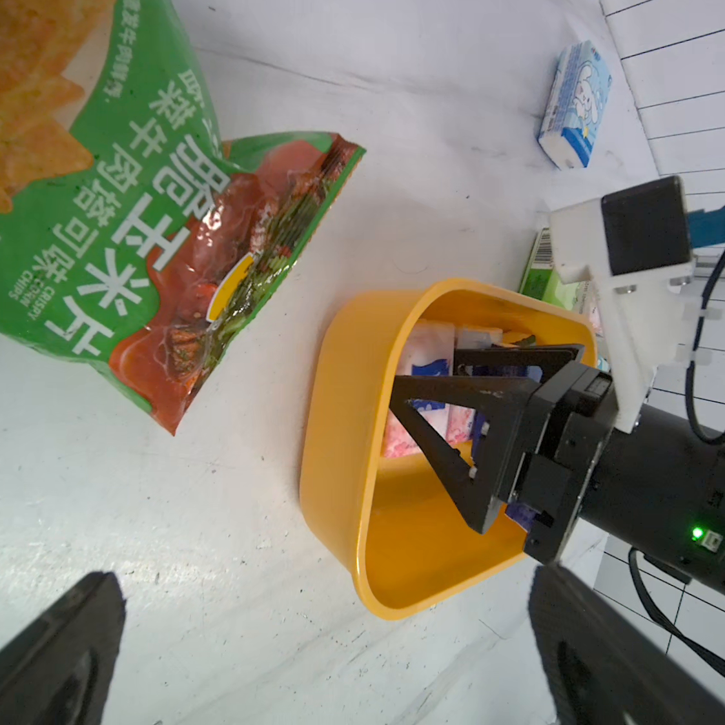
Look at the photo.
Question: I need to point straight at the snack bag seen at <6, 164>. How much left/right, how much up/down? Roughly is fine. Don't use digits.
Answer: left: eight centimetres / up: eight centimetres

